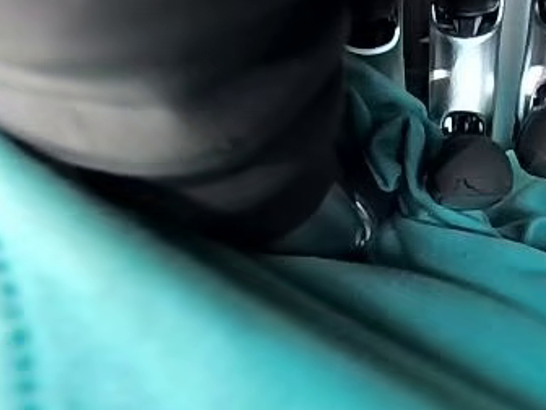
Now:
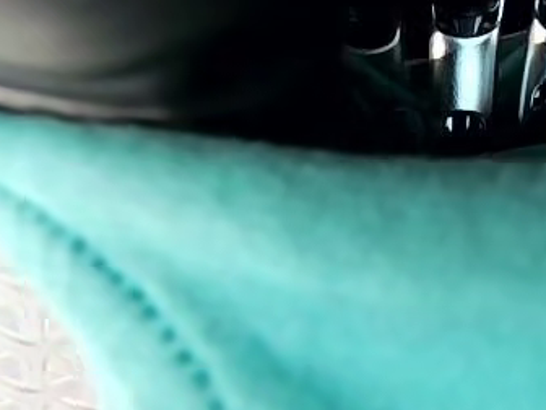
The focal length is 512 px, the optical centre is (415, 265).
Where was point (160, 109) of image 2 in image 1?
on the gripper
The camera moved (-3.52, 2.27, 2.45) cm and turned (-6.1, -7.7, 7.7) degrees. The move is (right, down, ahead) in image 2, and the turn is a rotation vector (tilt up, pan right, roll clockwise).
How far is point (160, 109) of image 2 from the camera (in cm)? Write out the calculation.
Same point in image 1: it moves with the camera, so can't triangulate
Estimated depth ~ 5.8 cm
